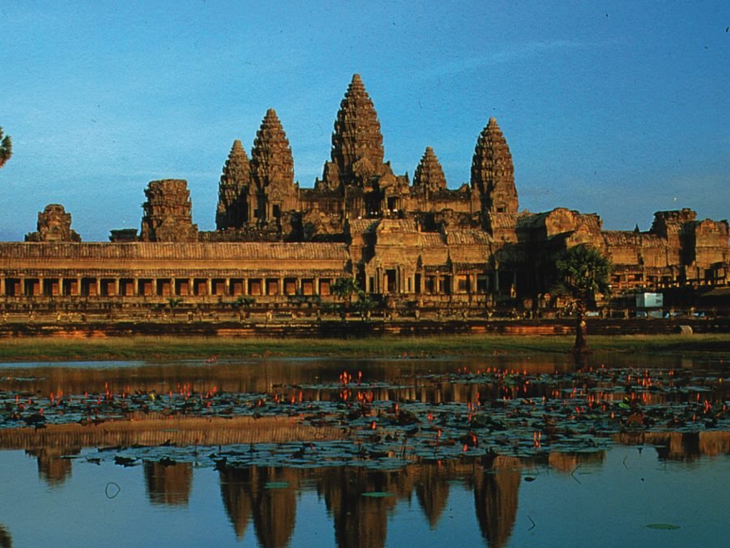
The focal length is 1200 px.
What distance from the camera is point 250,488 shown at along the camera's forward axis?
1708 cm

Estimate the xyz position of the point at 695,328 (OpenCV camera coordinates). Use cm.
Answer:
(1653, 272, 6017)

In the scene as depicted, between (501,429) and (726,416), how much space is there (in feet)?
17.5

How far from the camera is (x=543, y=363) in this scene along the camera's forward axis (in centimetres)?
4258

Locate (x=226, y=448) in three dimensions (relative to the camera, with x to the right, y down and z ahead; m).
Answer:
(-2.38, 3.00, 20.56)

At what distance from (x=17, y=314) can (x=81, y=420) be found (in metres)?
48.6

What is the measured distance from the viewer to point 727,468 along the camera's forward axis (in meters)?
18.9

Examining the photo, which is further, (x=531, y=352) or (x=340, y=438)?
(x=531, y=352)

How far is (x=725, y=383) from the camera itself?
3346 centimetres

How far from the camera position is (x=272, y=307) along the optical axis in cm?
7828

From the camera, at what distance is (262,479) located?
17758mm

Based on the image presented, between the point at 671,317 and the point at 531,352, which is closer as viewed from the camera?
the point at 531,352

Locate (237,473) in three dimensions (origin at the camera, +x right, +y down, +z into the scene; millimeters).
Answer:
(-1950, 3036, 18219)

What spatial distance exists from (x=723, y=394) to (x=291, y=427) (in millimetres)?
12166

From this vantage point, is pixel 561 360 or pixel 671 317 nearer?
pixel 561 360

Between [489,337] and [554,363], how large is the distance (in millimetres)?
13362

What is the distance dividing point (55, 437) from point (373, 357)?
26081mm

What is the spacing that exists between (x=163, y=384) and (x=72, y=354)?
1457 centimetres

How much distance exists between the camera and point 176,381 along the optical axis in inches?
1357

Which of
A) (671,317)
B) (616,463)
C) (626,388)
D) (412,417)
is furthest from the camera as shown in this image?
(671,317)

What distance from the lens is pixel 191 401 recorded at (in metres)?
27.5

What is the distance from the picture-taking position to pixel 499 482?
57.7 feet

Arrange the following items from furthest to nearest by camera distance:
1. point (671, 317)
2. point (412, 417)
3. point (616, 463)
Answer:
point (671, 317)
point (412, 417)
point (616, 463)
